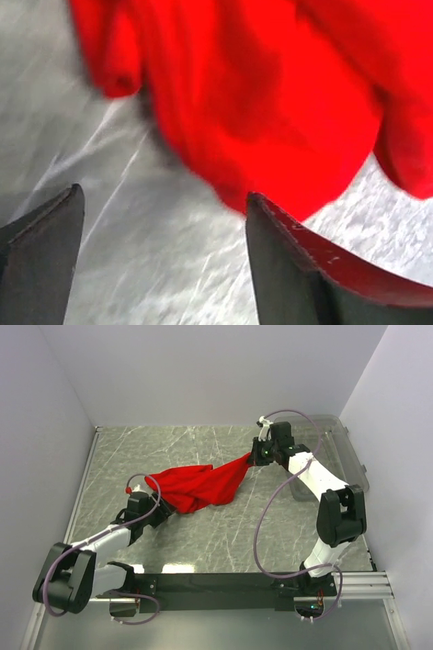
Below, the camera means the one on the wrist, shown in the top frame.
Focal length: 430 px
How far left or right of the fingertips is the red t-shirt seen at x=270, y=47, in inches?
right: 1.3 in
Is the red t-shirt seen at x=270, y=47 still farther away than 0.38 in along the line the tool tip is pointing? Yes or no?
yes
